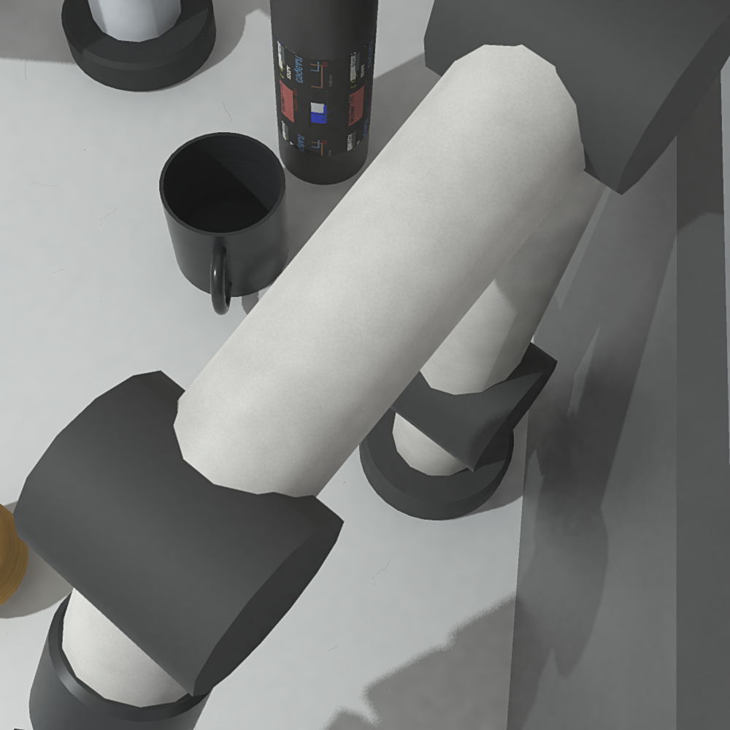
Relative to the camera, point <363, 158> sits at a depth of 33 inches.
distance from the mug at <226, 202> to point <320, 130> is roughly 4 inches
In this image, the depth of the mug at <226, 202> is roughly 32 inches.
Point <133, 556> appears at a camera distance of 13 inches.
The range from the camera to point <119, 520> is 13 inches.
